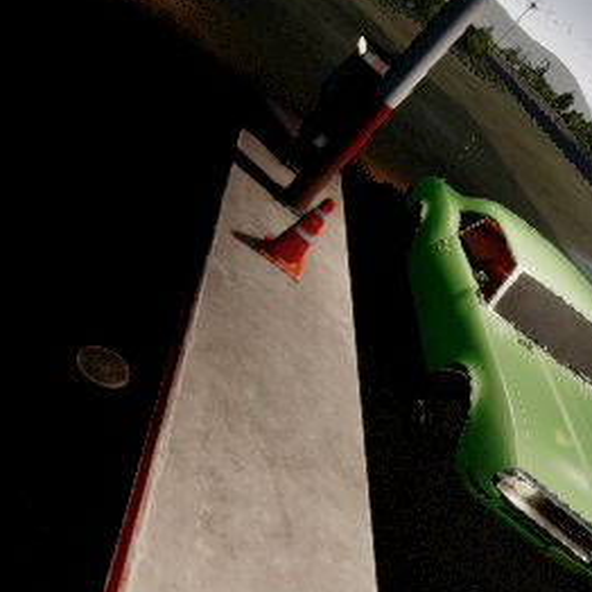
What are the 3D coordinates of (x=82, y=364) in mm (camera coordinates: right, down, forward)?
(-1212, 382, 4041)

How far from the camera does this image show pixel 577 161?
4260 centimetres

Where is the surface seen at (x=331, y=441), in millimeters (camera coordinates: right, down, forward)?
(217, 948, 4798)

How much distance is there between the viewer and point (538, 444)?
5.17 m

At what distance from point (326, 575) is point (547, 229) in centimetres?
1566

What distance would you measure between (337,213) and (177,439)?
4607 millimetres

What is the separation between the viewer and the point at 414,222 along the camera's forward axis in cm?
813

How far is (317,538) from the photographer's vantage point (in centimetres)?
405

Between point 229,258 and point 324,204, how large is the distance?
94 cm

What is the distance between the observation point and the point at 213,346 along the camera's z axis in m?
4.65

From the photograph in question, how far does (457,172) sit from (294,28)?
4.64 m

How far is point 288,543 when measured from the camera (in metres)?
3.87

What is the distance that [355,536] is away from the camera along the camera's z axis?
169 inches

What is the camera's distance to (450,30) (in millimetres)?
6217

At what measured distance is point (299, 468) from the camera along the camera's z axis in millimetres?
4373

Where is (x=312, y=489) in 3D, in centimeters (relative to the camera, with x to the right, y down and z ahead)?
(9, 113, 432)
